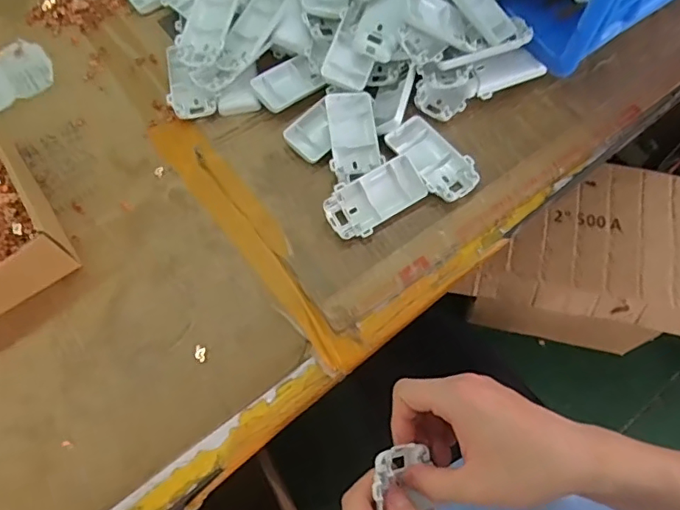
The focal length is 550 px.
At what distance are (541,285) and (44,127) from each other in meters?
0.761

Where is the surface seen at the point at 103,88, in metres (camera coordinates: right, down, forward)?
(-0.248, -0.175, 0.579)

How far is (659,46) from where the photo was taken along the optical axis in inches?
22.01

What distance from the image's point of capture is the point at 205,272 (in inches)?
19.62

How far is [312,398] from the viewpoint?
0.460m

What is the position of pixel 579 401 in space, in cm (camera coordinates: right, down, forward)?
(48.5, 29.6, 112.0)

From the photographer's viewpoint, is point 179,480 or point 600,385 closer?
point 179,480

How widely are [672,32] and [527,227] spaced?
0.448m

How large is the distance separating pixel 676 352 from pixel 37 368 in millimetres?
1177

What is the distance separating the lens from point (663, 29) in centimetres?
56.4

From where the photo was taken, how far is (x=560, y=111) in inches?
21.70

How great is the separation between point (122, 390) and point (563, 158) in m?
0.453

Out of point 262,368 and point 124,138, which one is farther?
point 124,138

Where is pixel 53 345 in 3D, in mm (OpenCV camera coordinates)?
(-250, 79, 482)

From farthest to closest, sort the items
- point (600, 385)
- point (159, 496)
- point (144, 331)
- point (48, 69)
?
point (600, 385) → point (48, 69) → point (144, 331) → point (159, 496)

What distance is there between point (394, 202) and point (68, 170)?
32.2 cm

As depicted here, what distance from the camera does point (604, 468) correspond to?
0.328 meters

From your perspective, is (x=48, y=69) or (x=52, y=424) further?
(x=48, y=69)

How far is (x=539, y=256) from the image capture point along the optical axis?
954 mm

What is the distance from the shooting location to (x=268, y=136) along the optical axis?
1.788ft

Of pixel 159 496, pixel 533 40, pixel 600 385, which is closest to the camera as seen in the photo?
pixel 159 496

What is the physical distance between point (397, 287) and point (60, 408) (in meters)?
0.303

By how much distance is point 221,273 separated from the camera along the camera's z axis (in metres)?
0.498
